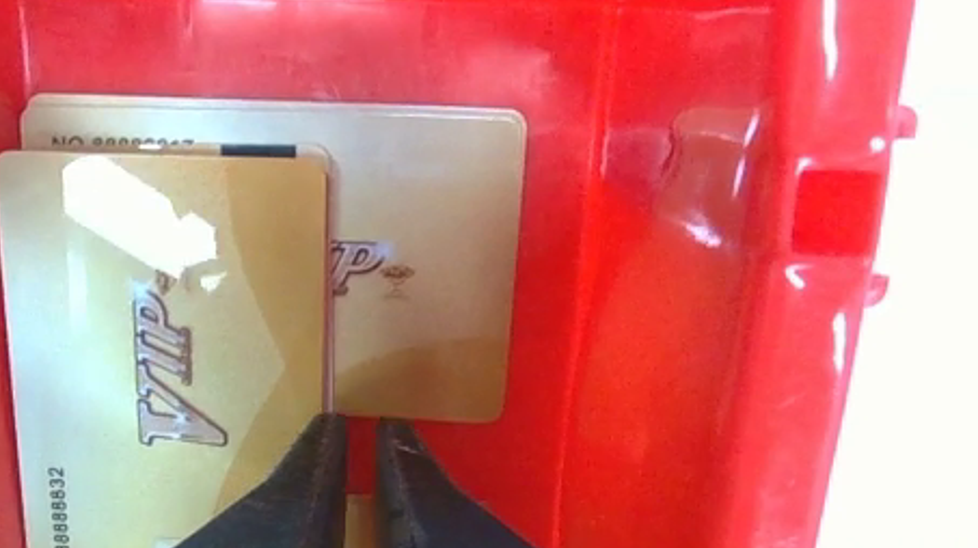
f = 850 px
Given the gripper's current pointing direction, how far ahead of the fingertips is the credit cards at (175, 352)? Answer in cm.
1.6 cm

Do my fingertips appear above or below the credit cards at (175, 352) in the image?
below

